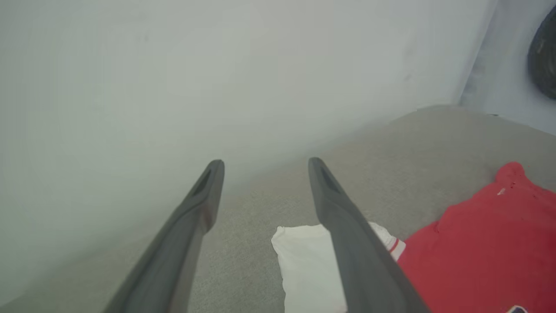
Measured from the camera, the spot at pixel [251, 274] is 249 mm away.
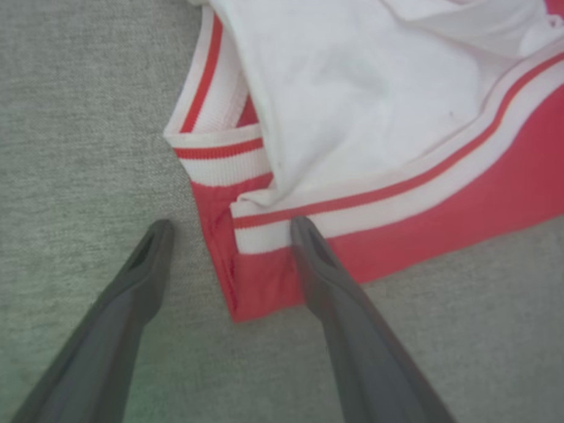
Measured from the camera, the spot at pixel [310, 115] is 96 mm away.
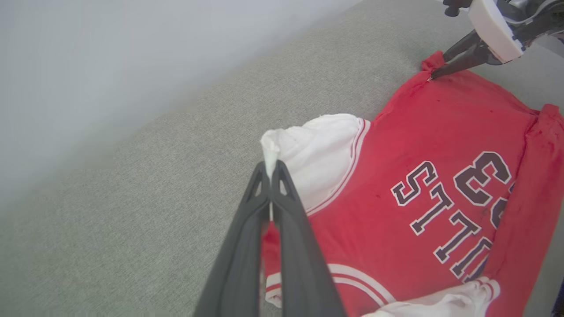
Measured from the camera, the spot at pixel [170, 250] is 217 mm away.
